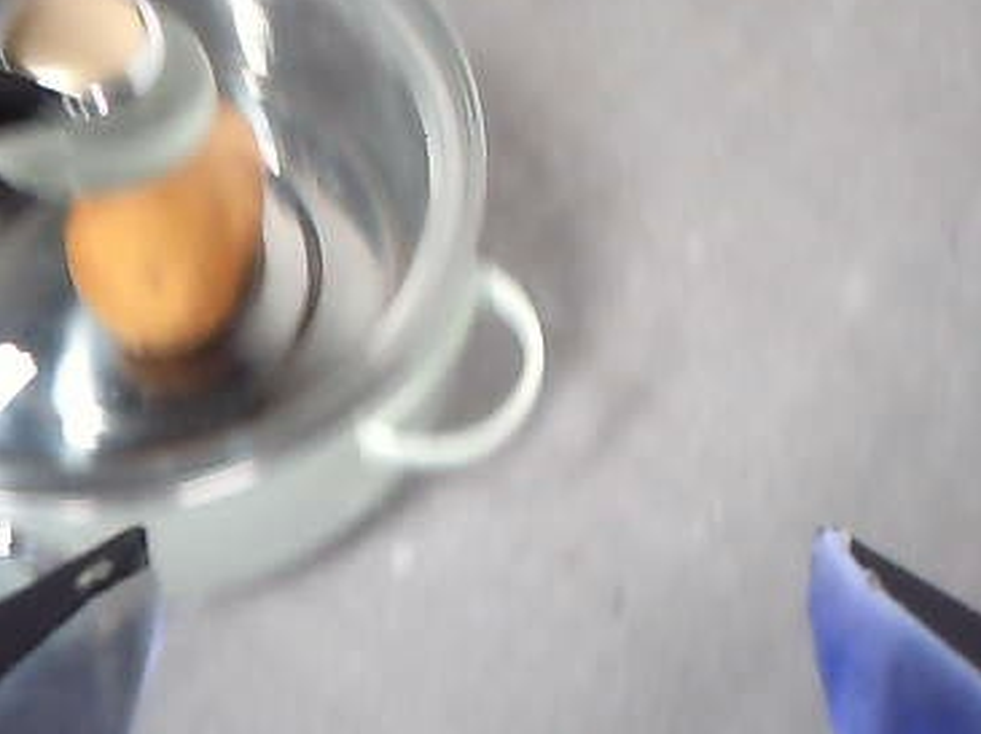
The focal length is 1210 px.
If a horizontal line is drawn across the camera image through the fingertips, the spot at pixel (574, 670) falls below it.
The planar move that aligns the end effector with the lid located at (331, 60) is 6 centimetres left and 0 centimetres up.
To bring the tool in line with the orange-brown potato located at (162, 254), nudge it left.
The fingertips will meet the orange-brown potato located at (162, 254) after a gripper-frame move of 11 centimetres left, 5 centimetres down and 27 centimetres forward.
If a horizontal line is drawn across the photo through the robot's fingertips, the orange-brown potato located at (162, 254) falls above it.
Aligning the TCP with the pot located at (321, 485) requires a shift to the left.
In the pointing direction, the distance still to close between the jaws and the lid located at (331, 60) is 32 centimetres.
